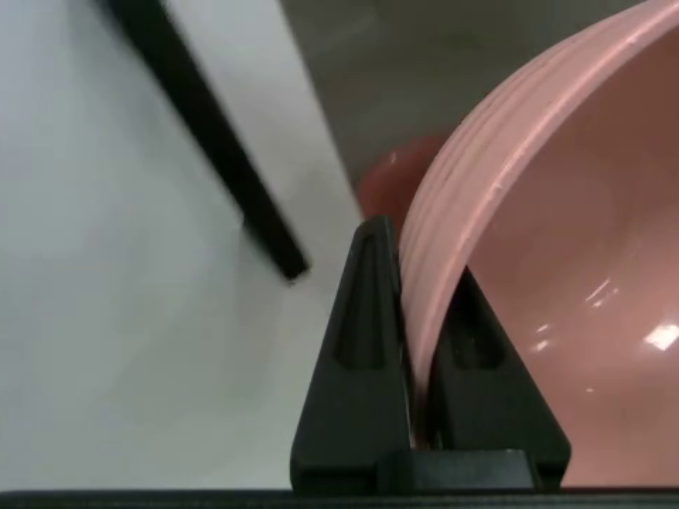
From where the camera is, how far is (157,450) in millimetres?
168

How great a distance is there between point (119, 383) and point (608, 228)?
0.544ft

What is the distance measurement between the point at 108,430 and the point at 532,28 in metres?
0.53

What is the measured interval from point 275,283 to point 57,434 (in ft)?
0.26

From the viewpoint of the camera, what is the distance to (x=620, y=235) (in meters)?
0.15

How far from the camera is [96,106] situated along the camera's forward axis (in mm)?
110

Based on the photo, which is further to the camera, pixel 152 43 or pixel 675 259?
pixel 675 259

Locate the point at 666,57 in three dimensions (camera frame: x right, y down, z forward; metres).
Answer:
(0.081, -0.049, 0.109)

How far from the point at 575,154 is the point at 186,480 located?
18.2 centimetres

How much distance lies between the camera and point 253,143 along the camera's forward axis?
0.469 feet

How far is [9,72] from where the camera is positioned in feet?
0.33

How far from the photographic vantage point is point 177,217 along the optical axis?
134 millimetres

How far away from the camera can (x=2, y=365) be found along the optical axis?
125 mm

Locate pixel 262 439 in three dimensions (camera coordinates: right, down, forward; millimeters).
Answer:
(-32, 79, 199)

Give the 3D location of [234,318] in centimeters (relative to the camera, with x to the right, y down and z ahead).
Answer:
(-3.6, 2.2, 16.2)

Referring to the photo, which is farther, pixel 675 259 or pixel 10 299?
pixel 675 259

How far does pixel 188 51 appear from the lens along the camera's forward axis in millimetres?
111

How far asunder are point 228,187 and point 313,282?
0.06 metres

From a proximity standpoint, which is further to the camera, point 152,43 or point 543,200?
point 543,200

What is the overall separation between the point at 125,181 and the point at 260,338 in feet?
0.25

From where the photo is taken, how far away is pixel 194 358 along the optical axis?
6.25 inches
